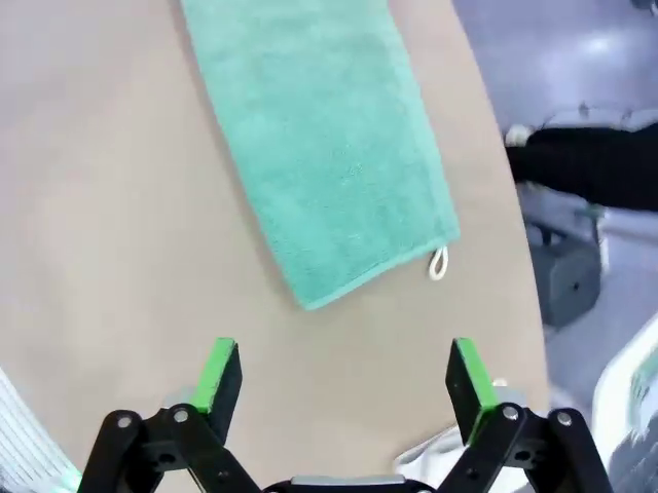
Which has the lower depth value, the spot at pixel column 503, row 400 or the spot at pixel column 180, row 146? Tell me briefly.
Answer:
The spot at pixel column 503, row 400.
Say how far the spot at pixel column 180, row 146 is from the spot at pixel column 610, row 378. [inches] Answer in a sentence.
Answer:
That's roughly 28.6 inches.
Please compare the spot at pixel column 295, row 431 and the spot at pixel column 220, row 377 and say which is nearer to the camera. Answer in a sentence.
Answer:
The spot at pixel column 220, row 377 is closer.
